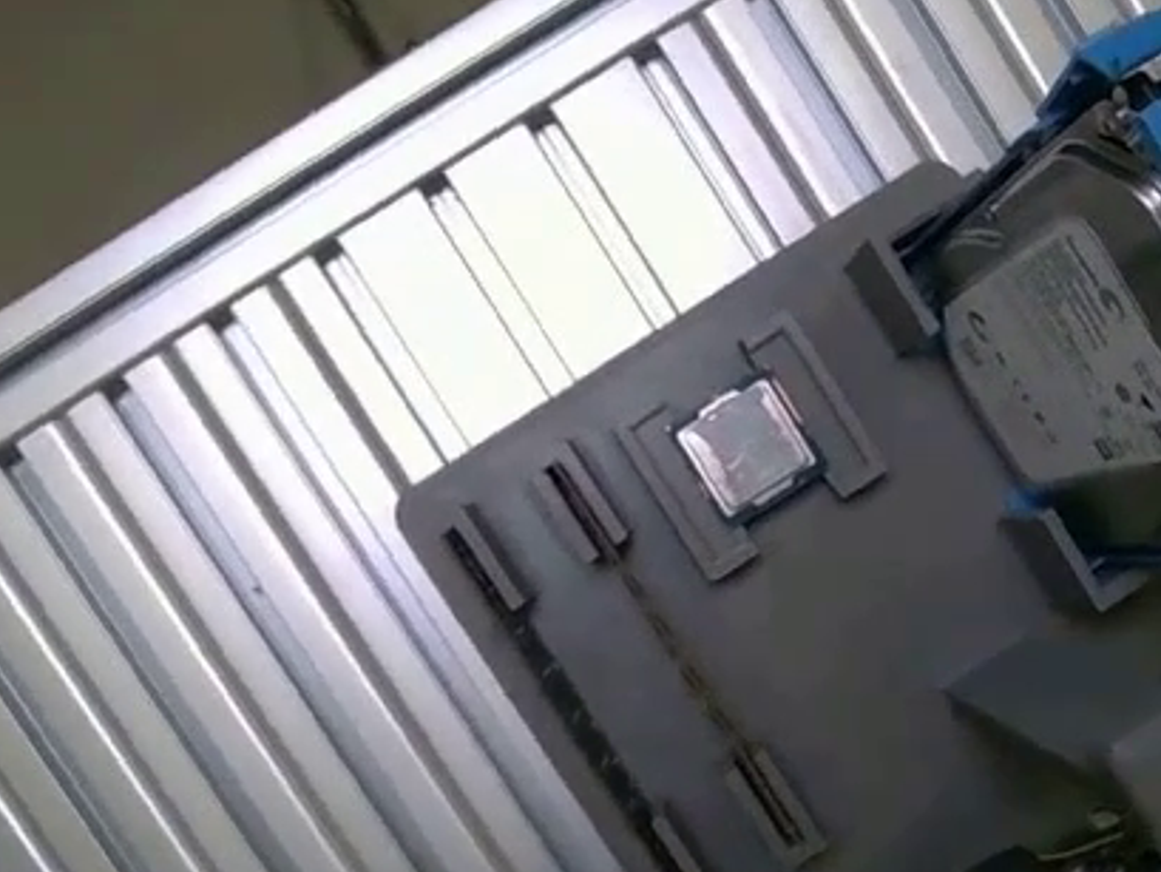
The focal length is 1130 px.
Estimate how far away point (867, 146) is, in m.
0.353
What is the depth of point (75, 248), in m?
1.050
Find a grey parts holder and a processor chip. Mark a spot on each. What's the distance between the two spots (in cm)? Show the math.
Grey parts holder: pixel (730, 683), depth ≈ 35.1 cm
Processor chip: pixel (750, 455), depth ≈ 33.7 cm
Gap across the image ≈ 7.0 cm
Depth gap = 35.1 - 33.7 = 1.4 cm
Total distance = √(gap across the image² + depth gap²) = √(7.0² + 1.4²) = 7.1 cm
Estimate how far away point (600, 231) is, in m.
0.352
